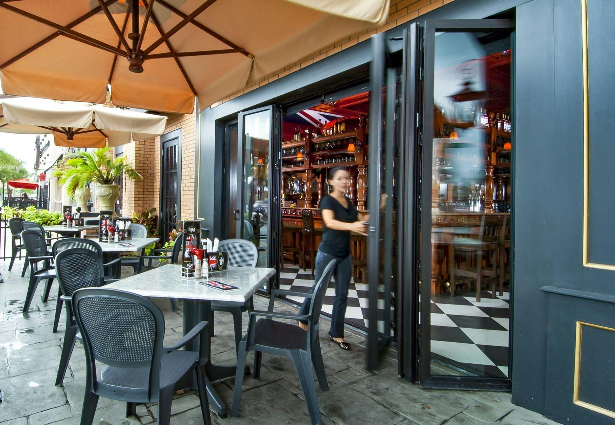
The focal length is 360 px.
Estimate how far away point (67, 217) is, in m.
6.383
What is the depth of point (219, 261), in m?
2.855
